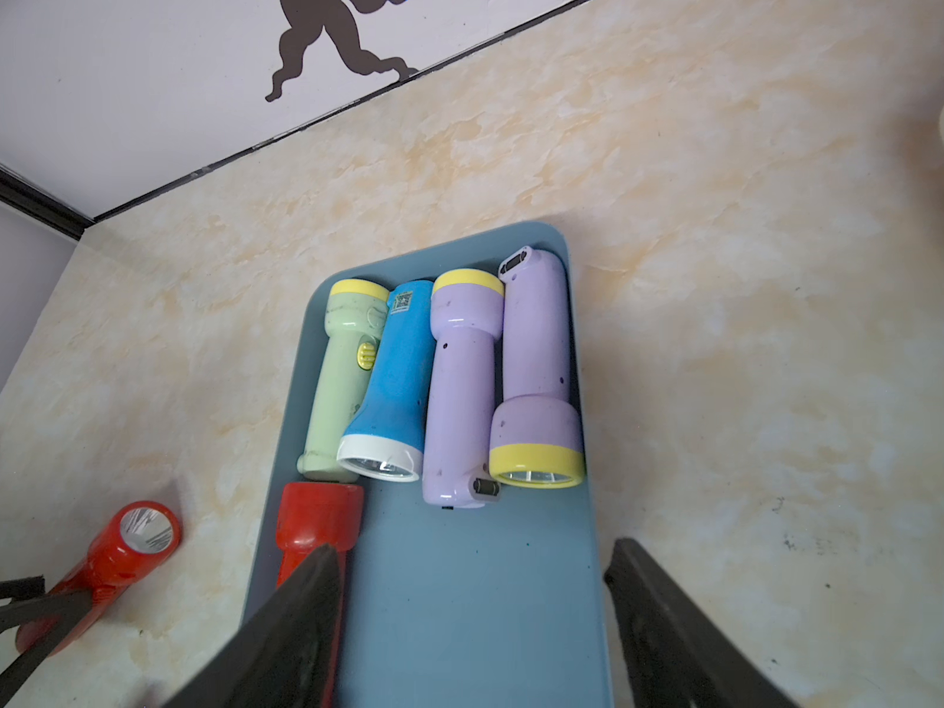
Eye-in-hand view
**Which side of centre would the red flashlight seen at (137, 541) appear on in a copy of this photo wrongly mirrored left-to-right once, left or right?**
Right.

**Swiping on a touchscreen showing this image from the lilac flashlight seen at (467, 303) straight over to the red flashlight seen at (137, 541), would the swipe go right or left?**
Left.

